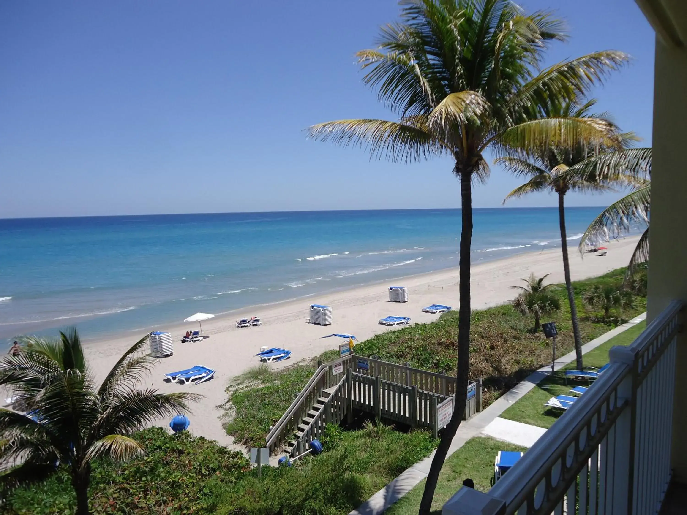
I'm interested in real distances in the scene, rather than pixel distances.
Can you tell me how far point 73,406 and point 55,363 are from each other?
824mm

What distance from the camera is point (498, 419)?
9.58 m

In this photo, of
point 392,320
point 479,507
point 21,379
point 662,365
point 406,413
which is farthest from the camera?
point 392,320

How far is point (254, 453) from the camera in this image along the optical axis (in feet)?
27.0

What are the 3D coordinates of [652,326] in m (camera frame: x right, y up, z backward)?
(1.86, -0.42, -2.80)

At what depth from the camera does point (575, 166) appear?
33.2ft

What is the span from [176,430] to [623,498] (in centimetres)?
1179

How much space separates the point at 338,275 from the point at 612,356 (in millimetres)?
42070

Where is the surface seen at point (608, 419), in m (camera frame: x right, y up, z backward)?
(1.11, -0.68, -1.94)

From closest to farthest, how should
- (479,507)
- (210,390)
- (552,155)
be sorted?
(479,507)
(552,155)
(210,390)

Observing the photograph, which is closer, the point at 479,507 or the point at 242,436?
the point at 479,507

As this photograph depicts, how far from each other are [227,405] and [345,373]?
480 cm

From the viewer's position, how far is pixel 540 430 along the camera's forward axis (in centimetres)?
880

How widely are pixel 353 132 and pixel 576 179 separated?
27.0 feet

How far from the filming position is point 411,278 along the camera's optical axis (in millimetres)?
41250

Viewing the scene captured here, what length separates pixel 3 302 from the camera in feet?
113

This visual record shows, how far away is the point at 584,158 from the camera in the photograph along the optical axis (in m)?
12.5

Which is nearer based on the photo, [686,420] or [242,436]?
[686,420]

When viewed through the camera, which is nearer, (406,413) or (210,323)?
(406,413)

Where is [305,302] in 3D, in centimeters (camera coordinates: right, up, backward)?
(-258, -307, -3192)

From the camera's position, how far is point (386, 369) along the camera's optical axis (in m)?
11.6

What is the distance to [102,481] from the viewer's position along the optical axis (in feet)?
27.2

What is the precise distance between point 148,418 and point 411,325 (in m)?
16.4
